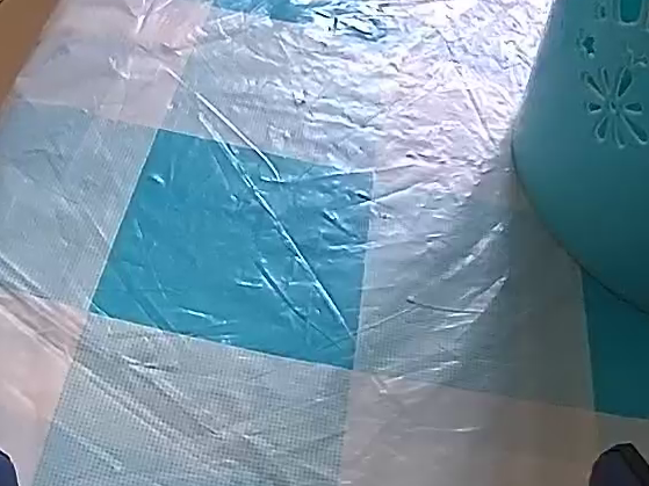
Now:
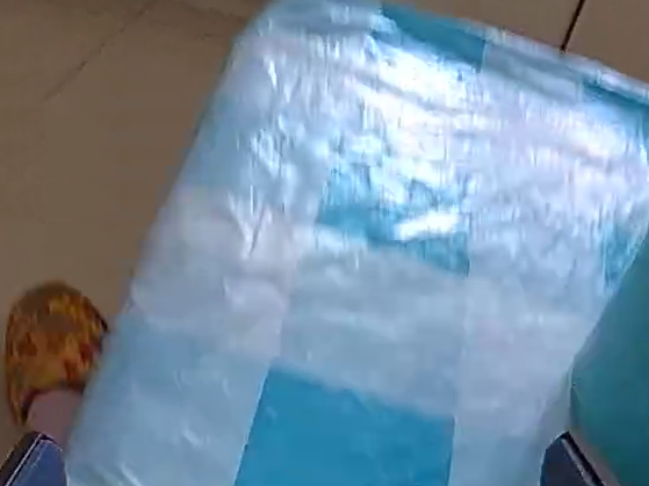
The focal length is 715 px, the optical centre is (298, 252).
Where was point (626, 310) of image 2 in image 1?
[557, 46]
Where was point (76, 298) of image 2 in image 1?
hidden
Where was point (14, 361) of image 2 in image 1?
out of view
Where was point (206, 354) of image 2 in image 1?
[87, 125]
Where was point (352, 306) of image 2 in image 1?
[252, 73]
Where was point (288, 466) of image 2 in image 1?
[175, 229]
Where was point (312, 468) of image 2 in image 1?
[203, 229]
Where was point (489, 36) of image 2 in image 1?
out of view
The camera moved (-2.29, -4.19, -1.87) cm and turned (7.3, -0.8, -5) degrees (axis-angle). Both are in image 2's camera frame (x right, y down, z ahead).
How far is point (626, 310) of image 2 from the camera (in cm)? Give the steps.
In image 1: (557, 46)
Lens distortion: too large to triangulate
Depth: about 18.3 cm
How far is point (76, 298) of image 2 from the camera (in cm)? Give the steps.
In image 1: hidden, so can't triangulate
Depth: about 63.3 cm
